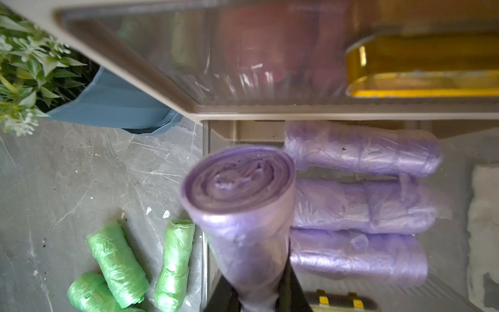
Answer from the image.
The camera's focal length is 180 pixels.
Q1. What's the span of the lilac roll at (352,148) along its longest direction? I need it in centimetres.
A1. 11.0

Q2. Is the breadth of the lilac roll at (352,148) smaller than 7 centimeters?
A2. yes

